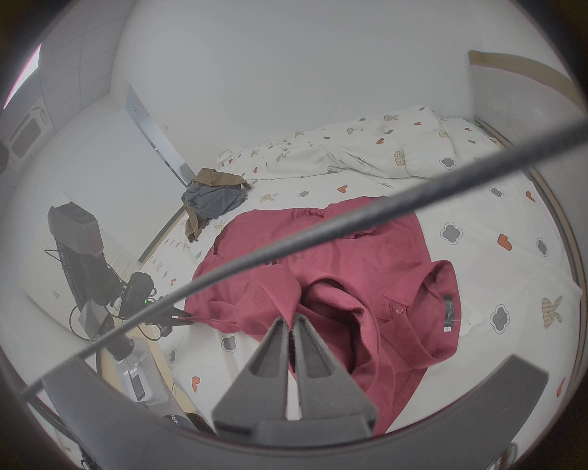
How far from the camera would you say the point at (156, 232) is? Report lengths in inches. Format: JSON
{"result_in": 97.0}
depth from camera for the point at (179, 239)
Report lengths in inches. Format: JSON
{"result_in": 33.2}
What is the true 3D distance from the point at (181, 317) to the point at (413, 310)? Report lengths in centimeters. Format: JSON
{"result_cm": 52.5}
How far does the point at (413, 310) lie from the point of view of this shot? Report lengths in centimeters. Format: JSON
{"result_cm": 19.7}
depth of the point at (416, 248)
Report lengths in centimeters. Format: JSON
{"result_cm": 26.2}
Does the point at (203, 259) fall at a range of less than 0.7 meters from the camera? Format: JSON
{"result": true}
